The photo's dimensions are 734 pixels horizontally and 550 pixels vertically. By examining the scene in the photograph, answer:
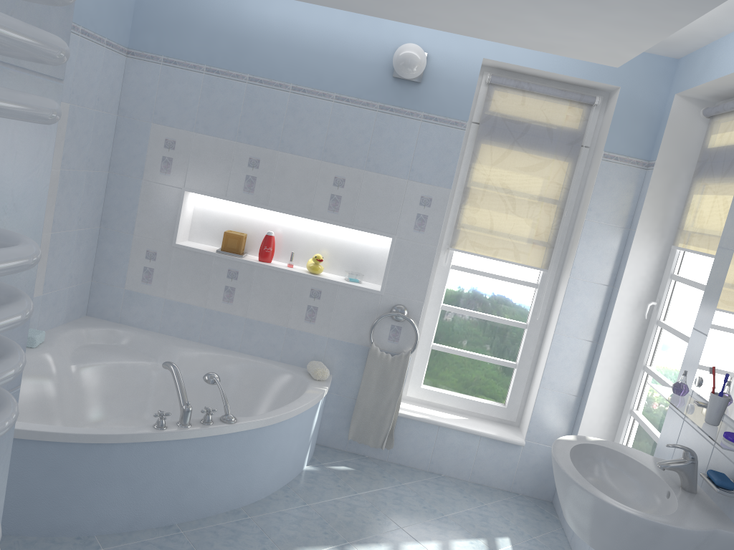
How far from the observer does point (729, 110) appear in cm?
300

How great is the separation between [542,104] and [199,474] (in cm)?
268

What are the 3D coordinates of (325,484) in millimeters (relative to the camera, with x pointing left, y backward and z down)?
(224, -3393, 1119)

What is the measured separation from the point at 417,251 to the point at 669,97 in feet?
5.17

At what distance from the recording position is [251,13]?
3.55m

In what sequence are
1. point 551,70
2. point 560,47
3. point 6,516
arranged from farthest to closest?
point 551,70 > point 560,47 > point 6,516

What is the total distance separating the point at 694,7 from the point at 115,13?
2.82 metres

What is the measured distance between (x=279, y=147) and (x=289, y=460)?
1726mm

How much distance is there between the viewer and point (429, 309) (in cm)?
388

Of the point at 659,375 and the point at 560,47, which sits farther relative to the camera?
the point at 659,375

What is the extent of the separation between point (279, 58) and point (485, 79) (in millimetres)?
1181

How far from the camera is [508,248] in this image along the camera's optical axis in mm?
3771

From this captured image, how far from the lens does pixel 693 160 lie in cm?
336

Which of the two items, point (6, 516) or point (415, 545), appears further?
point (415, 545)

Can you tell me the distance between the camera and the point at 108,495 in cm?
255

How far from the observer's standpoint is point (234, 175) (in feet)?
12.1

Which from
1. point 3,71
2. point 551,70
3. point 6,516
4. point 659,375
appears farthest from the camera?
point 551,70

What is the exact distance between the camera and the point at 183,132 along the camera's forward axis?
12.0ft

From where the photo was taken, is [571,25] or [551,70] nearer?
[571,25]

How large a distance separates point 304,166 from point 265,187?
0.85ft

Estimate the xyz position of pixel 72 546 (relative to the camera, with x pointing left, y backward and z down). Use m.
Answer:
(1.15, -2.47, 1.06)

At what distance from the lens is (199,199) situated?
12.8 ft

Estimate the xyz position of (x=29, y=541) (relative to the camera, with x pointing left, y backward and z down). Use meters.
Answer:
(1.30, -2.45, 1.03)
